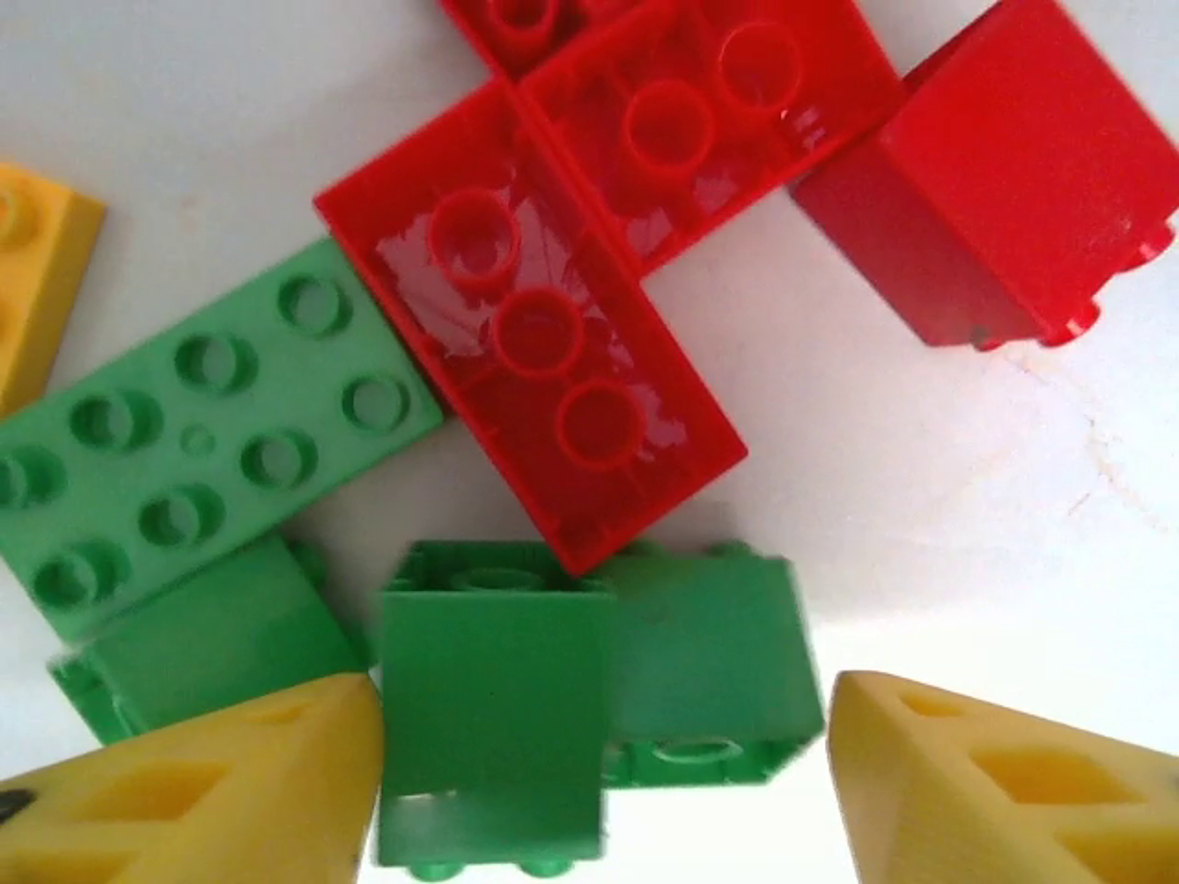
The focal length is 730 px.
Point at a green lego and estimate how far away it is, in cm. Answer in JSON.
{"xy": [203, 437], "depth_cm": 10.3}
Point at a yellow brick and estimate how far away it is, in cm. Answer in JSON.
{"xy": [50, 221], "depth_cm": 10.8}
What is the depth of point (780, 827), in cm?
13.8
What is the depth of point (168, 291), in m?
0.12
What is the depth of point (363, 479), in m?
0.12
